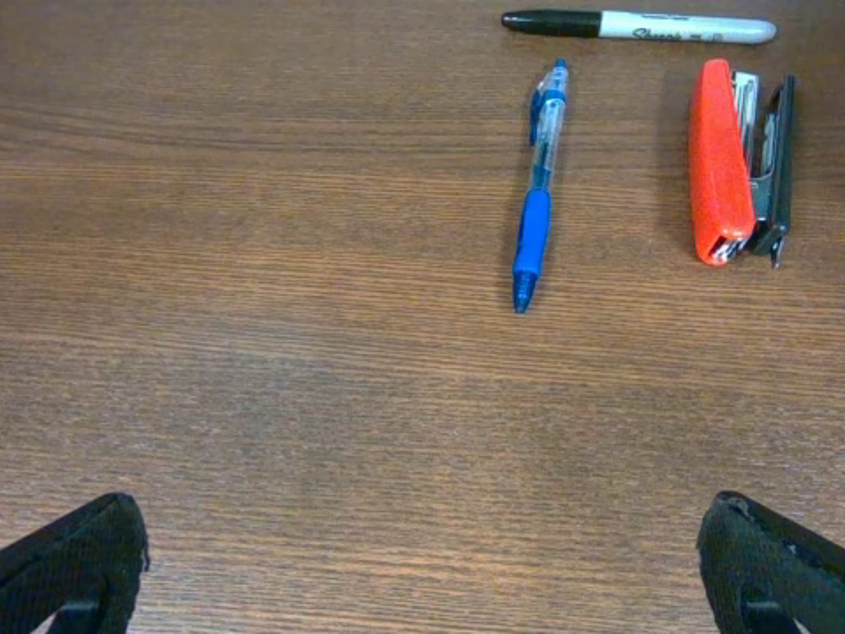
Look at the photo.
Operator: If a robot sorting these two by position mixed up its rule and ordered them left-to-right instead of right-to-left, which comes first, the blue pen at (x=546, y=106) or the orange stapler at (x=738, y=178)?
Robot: The blue pen.
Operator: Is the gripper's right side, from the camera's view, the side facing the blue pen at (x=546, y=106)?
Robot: Yes.
